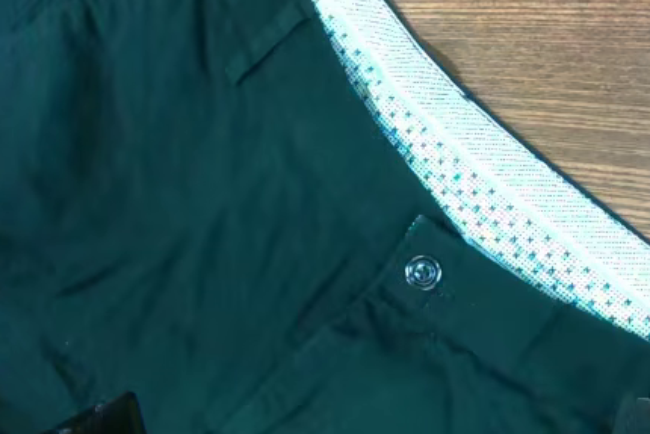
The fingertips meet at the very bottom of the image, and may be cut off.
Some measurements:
What is the projected distance from the fingertips to the small round button at pixel column 422, row 269 along the approach direction?
=> ~12.2 centimetres
Would the dark fabric at pixel column 177, row 213 remain out ahead of the end effector after it moves 34 centimetres forward? (Y/N)
=> N
Does the dark fabric at pixel column 177, row 213 appear on the left or right relative to the tool tip?
=> left
